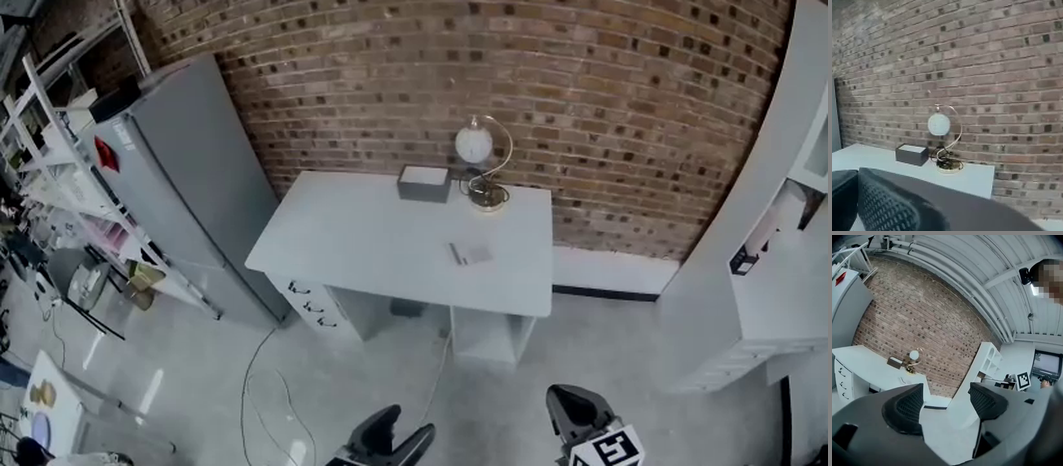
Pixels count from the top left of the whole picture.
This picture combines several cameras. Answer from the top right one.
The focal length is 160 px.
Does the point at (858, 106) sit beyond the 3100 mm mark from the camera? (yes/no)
no
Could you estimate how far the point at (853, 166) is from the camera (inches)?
37.0 in
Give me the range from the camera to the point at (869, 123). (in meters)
1.303 m
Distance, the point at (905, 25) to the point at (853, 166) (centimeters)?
110.3 cm
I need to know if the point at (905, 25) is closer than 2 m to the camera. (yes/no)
yes
